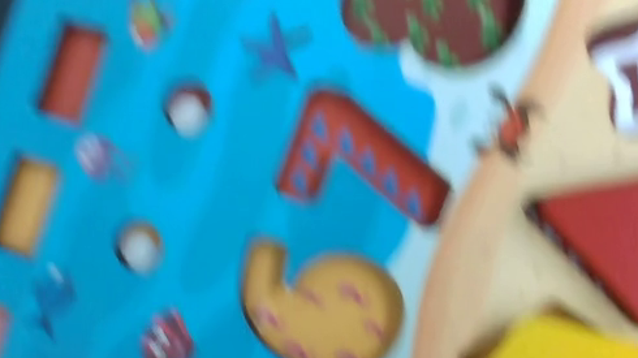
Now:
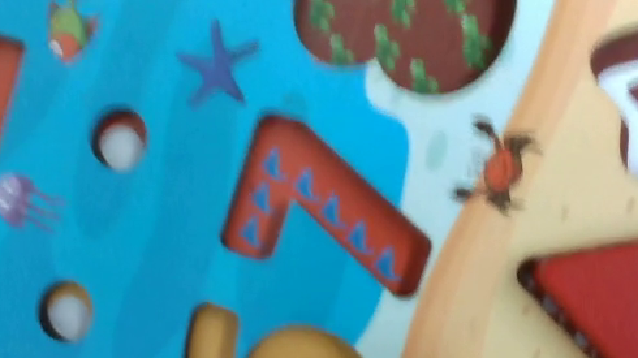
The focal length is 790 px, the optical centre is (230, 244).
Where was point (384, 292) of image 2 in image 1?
[411, 224]
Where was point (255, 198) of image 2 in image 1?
[302, 149]
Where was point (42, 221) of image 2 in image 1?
[116, 170]
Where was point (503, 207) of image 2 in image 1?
[513, 157]
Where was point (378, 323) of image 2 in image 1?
[407, 252]
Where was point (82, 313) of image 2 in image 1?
[153, 247]
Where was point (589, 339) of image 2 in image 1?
[582, 259]
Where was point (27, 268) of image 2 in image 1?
[104, 211]
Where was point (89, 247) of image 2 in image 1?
[158, 192]
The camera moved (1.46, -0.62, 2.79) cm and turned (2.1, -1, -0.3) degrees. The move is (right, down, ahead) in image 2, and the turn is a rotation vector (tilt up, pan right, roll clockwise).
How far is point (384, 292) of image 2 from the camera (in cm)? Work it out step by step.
Same point in image 1: (411, 224)
Lens distortion: small
With the camera's turn undone = (411, 224) rotated by (-2.1, 1, 0.3) degrees = (426, 254)
Disparity in x = 426 - 384 = 42 px
Pixels from centre = 426 - 230 = 196 px
Depth = (focal length · move right - pixels from centre · move ahead) / disparity = (790 · 1.46 - 196 · 2.79) / 42 = (1153.4 - 546.84) / 42 = 606.56 / 42 = 14.4 cm
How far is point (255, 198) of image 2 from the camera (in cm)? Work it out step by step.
Same point in image 1: (302, 149)
Lens distortion: small
With the camera's turn undone = (302, 149) rotated by (-2.1, 1, 0.3) degrees = (316, 179)
Disparity in x = 316 - 255 = 61 px
Pixels from centre = 316 - 230 = 86 px
Depth = (focal length · move right - pixels from centre · move ahead) / disparity = (790 · 1.46 - 86 · 2.79) / 61 = (1153.4 - 239.94) / 61 = 913.46 / 61 = 15.0 cm
